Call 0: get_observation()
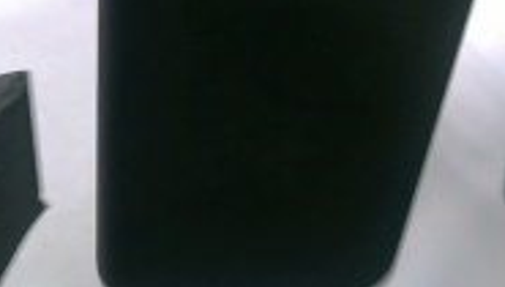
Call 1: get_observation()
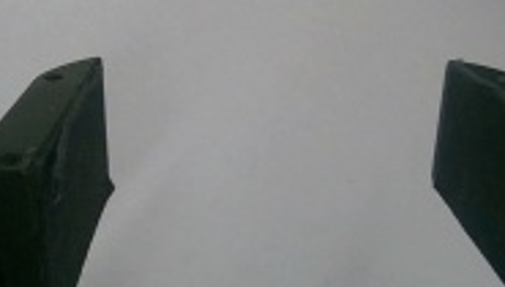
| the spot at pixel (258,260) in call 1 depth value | 18.3 cm |
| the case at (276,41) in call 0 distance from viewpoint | 11.7 cm |
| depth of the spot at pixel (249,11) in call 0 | 11.2 cm |
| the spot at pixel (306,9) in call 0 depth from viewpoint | 11.5 cm |
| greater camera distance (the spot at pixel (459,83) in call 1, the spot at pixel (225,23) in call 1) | the spot at pixel (225,23) in call 1 |
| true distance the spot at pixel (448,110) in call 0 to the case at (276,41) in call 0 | 20.4 cm |
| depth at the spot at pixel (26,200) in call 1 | 7.0 cm |
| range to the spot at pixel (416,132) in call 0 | 13.9 cm |
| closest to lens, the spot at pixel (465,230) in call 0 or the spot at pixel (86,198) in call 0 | the spot at pixel (86,198) in call 0 |
